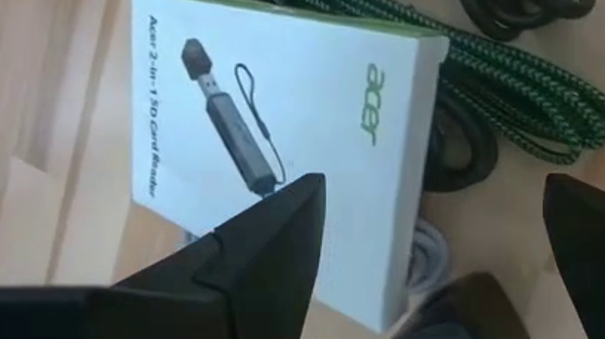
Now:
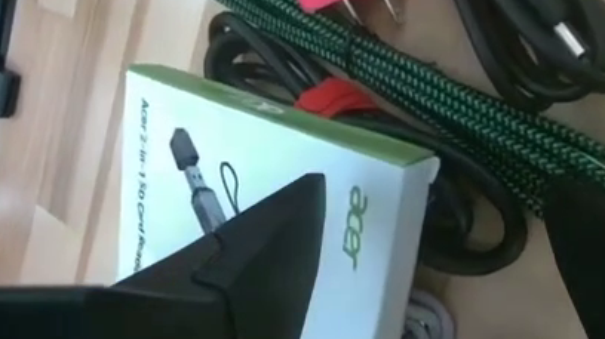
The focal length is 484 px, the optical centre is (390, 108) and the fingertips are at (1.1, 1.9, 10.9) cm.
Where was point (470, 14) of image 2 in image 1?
out of view
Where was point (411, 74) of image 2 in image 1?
[392, 13]
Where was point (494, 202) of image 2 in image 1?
[463, 125]
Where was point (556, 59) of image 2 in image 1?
out of view
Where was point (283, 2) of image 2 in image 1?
out of view
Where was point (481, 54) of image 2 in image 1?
out of view
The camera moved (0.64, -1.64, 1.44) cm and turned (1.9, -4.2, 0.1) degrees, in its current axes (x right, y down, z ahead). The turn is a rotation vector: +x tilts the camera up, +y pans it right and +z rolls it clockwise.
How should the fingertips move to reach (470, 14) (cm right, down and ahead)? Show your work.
In image 1: out of view, so can't triangulate
Depth ≈ 12.8 cm
Right of the camera = (x − centre x) × depth ÷ focal length = (470 − 390) × 12.8 ÷ 484 = 2.1 cm
Down from the camera = (y − centre y) × depth ÷ focal length = (14 − 108) × 12.8 ÷ 484 = -2.5 cm
Offset = (right, down, depth) − fingertips = (2.1, -2.5, 12.8) − (1.1, 1.9, 10.9) = (1.0, -4.4, 1.9) cm
Between the fingers? no
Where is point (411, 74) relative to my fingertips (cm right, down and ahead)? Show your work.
In image 1: (392, 13)
Lens distortion: small
Corrected for the turn = (392, 13) rotated by (-1.9, 4.2, -0.1) degrees = (427, 29)
Disparity in y = 29 − 74 = -45 px
Pixels from centre = 29 − 108 = -79 px
Depth = (focal length × move down − pixels from centre × move ahead) ÷ disparity = (484 × (-1.64) − (-79) × 1.44) ÷ (-45) = (-793.76 − (-113.76)) ÷ (-45) = -680 ÷ (-45) = 15.1 cm
Right of the camera = (x − centre x) × depth ÷ focal length = (411 − 390) × 15.1 ÷ 484 = 0.7 cm
Down from the camera = (y − centre y) × depth ÷ focal length = (74 − 108) × 15.1 ÷ 484 = -1.1 cm
Offset = (right, down, depth) − fingertips = (0.7, -1.1, 15.1) − (1.1, 1.9, 10.9) = (-0.4, -3.0, 4.2) cm
Between the fingers? no
